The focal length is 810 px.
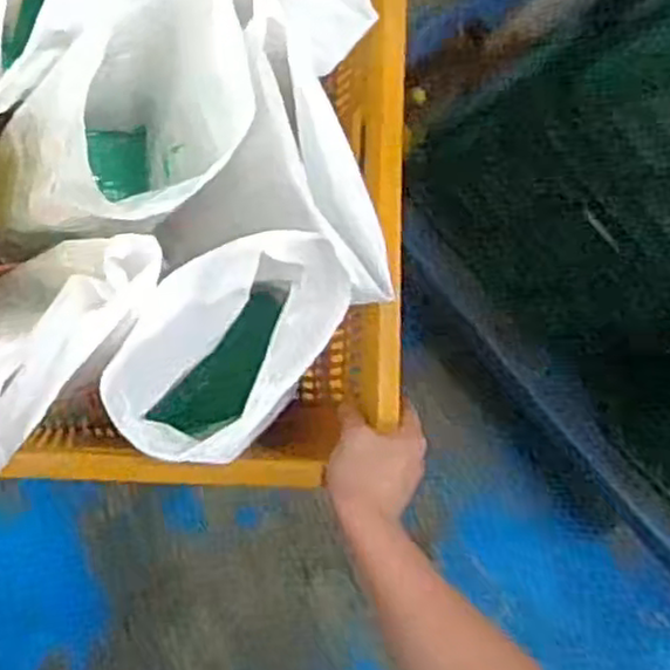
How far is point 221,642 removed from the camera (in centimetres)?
118.1

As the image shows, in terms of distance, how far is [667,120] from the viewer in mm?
777

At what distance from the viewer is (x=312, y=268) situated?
1.958 ft

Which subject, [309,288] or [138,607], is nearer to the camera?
[309,288]

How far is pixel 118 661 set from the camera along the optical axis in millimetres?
1135

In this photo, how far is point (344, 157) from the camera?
0.584 m

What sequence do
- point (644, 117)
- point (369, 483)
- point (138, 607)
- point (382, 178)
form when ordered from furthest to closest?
point (138, 607) > point (644, 117) > point (382, 178) > point (369, 483)

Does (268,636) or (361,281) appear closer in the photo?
(361,281)

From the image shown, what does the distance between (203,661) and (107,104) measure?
2.646 ft

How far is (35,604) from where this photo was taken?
43.36 inches

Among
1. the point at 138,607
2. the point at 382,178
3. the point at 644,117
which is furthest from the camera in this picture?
the point at 138,607

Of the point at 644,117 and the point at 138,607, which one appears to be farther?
the point at 138,607

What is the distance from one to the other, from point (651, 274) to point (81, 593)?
828 millimetres

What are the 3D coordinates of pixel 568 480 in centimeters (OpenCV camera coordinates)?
(31.4, 20.2, 125.7)

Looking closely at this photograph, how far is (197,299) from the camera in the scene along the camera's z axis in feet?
1.911

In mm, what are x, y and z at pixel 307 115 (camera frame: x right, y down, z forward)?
(-23, -158, 582)

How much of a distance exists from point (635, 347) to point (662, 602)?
1.602 ft

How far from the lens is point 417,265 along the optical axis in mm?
1188

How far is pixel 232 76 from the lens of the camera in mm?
574

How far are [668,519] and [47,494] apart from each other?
0.832 m

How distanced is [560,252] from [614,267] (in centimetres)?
6.8

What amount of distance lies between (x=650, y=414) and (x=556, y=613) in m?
0.423

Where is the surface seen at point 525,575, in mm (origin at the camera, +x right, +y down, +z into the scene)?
(275, 366, 1362)
